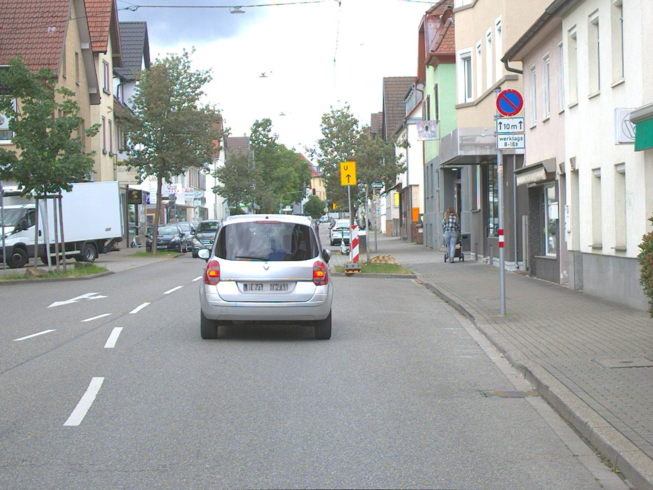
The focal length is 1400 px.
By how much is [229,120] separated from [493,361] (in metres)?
47.5

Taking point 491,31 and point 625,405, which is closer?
point 625,405

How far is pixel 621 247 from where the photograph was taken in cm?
2223

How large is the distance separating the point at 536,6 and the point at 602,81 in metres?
12.5

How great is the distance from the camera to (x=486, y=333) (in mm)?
18737

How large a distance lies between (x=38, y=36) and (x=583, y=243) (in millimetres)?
37585

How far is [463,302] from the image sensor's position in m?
25.2

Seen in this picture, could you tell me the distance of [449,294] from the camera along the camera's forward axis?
28241 millimetres

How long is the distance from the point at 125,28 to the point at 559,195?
4571 cm

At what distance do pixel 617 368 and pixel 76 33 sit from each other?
4780 cm

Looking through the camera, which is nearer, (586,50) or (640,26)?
(640,26)

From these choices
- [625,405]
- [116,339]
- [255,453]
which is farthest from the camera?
[116,339]

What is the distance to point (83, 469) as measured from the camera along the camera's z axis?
28.2 ft

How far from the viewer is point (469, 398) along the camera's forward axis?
12.1 metres

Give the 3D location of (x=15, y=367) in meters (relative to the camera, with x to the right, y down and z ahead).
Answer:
(-3.20, 1.25, 14.44)

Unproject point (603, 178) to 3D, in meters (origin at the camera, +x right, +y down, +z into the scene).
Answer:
(4.67, -1.11, 23.56)

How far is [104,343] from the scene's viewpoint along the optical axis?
17.0 m

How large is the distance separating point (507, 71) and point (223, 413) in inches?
1113

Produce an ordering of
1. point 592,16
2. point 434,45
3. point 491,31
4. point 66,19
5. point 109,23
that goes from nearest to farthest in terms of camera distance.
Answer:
point 592,16 < point 491,31 < point 66,19 < point 434,45 < point 109,23

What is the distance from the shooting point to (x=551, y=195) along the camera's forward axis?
32.2 meters

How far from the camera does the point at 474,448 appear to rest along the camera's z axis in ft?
31.0

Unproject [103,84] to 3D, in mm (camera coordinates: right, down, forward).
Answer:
(-10483, -7512, 65925)

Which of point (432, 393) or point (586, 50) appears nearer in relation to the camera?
point (432, 393)
